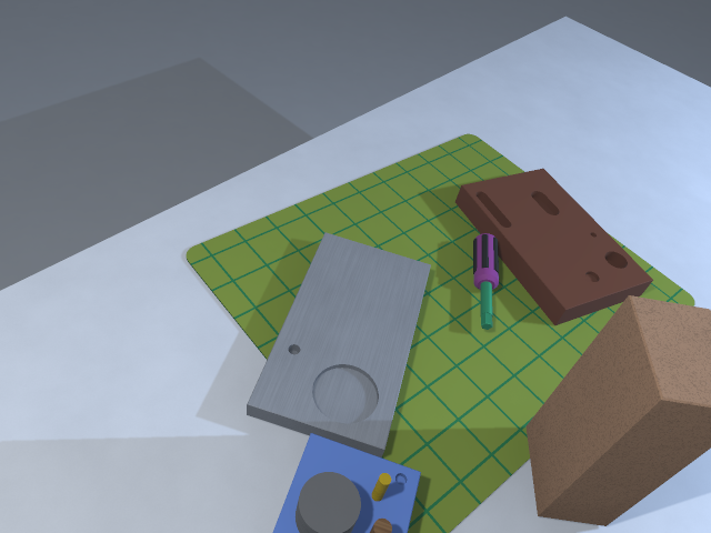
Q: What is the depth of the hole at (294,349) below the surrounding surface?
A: 0.3 inches
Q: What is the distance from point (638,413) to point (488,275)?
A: 8.0 inches
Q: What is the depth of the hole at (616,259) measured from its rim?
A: 0.4 inches
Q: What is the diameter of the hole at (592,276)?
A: 0.5 inches
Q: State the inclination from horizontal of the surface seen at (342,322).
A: 0°
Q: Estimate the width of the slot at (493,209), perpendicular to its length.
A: 0.4 inches
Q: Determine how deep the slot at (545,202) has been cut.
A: 0.3 inches
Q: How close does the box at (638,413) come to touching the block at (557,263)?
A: 3.7 inches
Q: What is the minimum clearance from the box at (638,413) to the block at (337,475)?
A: 3.1 inches
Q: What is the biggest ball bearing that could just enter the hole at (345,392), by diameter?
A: 1.7 inches
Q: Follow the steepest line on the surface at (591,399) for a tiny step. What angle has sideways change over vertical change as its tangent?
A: 0°
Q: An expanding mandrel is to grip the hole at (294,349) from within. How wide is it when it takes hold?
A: 0.3 inches
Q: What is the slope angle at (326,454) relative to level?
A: 0°
